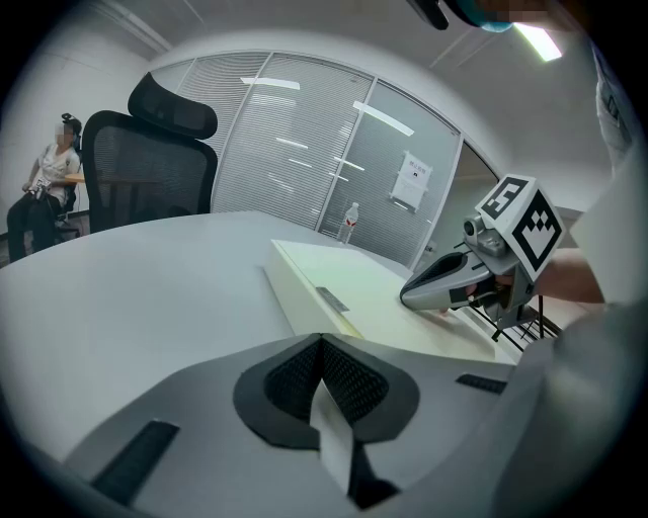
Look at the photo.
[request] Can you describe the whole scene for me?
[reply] A gripper with dark textured jaws is in the foreground, facing a white table with a pale box-like object on it. On the right, a hand holds another gripper with black-and-white markers on it, and a clear bottle stands farther back. Behind the table are an empty black mesh office chair, glass panels with blinds, and a person sitting on the left.
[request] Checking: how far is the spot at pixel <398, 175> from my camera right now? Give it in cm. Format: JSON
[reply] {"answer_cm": 119.5}
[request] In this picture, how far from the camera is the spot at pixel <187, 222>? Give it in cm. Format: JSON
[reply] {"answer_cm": 32.3}
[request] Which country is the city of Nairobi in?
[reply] Kenya
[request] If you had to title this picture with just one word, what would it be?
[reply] Grippers
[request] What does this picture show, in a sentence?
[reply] It shows a wide-angle view from a gripper at a white table in an office, where a second, hand-held gripper reaches over a pale box-like object.
